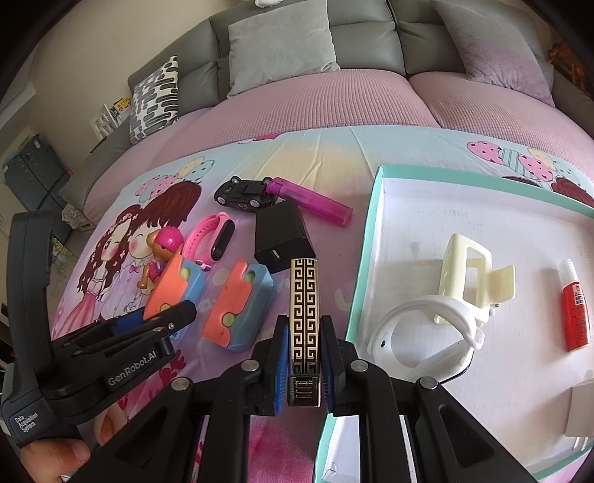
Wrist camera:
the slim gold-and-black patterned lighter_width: 0.6 inches
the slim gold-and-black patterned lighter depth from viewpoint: 4.6 inches
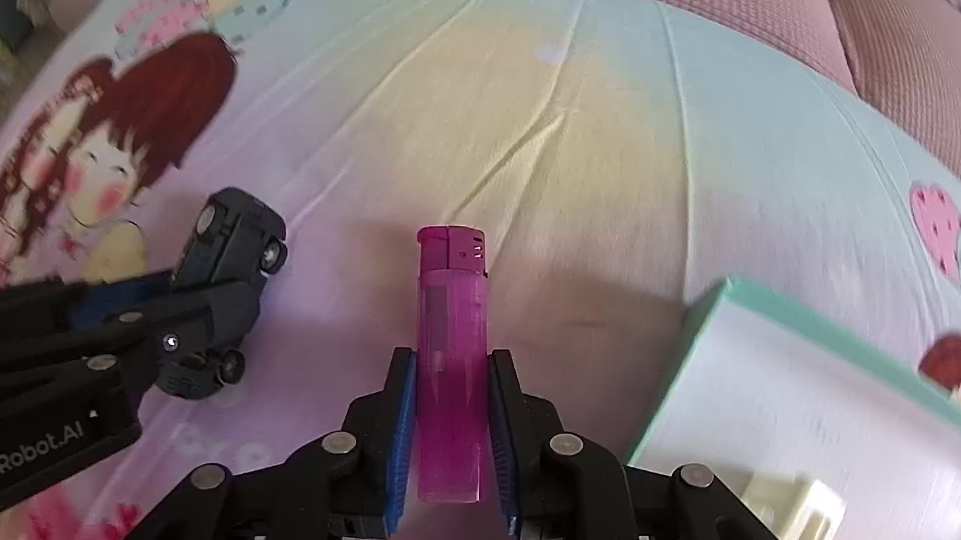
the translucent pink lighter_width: 0.7 inches
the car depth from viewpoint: 5.2 inches
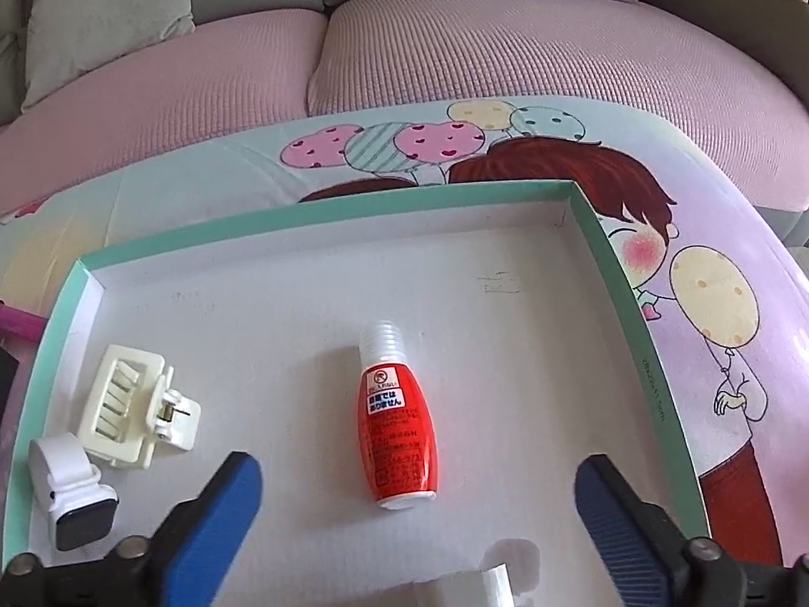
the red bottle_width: 1.1 inches
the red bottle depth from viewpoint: 6.1 inches
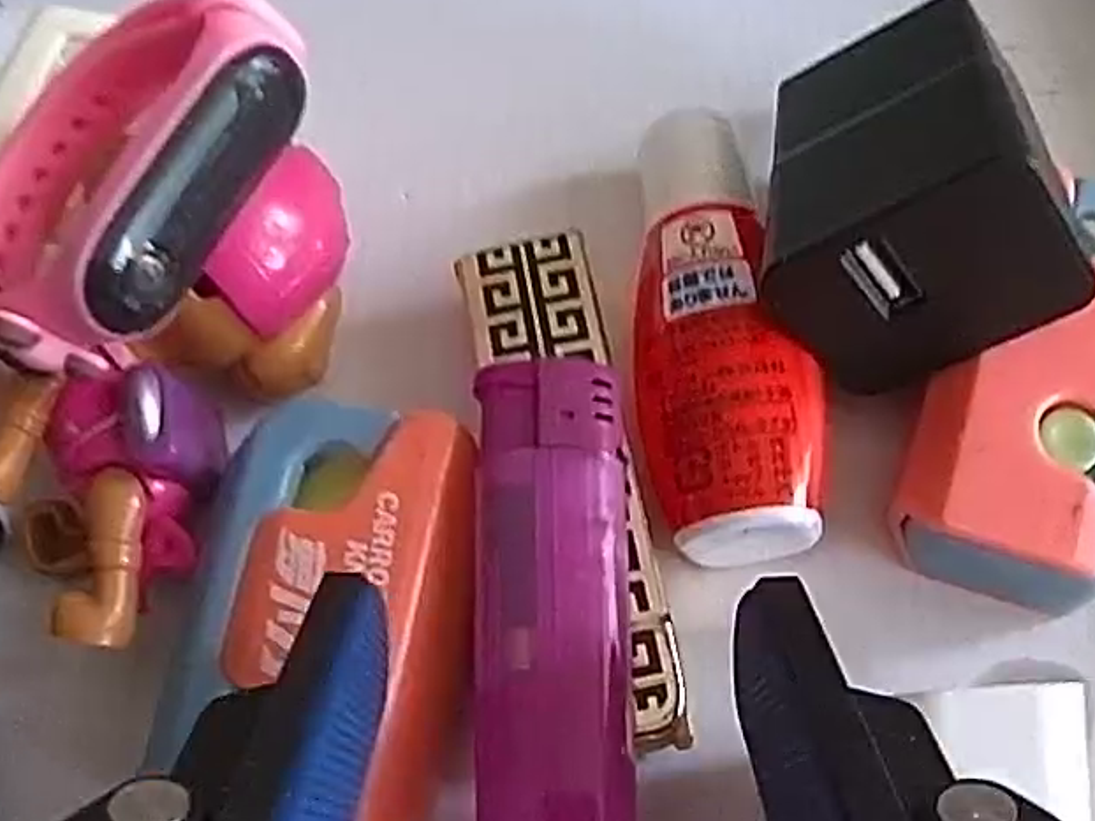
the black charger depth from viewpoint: 5.2 inches
